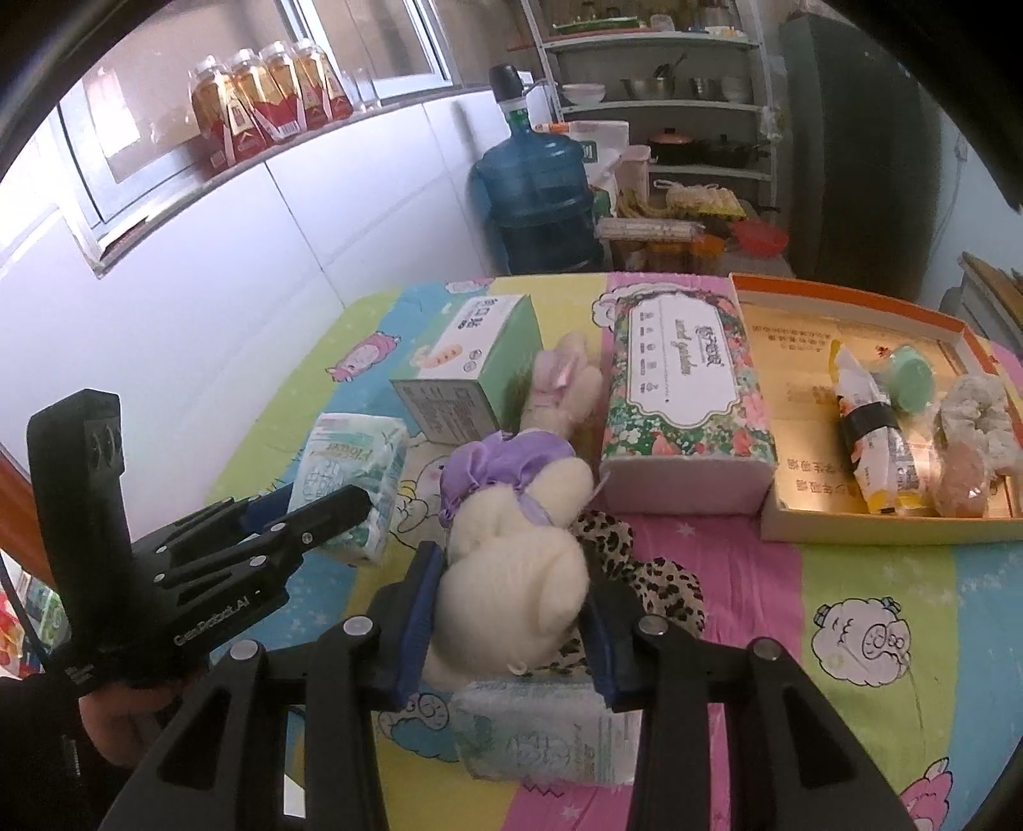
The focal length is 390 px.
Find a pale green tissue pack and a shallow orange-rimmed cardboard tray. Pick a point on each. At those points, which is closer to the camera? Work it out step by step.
Pale green tissue pack: pixel (463, 382), depth ≈ 21.8 cm
Shallow orange-rimmed cardboard tray: pixel (793, 318), depth ≈ 26.4 cm
Depths: 21.8 < 26.4
Answer: pale green tissue pack
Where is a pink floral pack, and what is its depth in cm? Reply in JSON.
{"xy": [687, 436], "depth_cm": 16.2}
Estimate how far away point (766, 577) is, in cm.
16.1
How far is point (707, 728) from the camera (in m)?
0.046
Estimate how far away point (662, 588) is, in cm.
16.0
